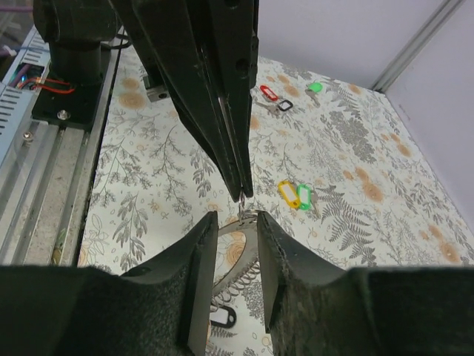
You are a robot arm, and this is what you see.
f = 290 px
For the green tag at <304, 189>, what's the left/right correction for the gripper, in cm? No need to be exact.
Something like 10 cm to the right.

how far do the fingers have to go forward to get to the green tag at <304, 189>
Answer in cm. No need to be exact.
About 21 cm, forward only.

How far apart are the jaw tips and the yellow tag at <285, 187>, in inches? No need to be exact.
About 12 in straight-line.

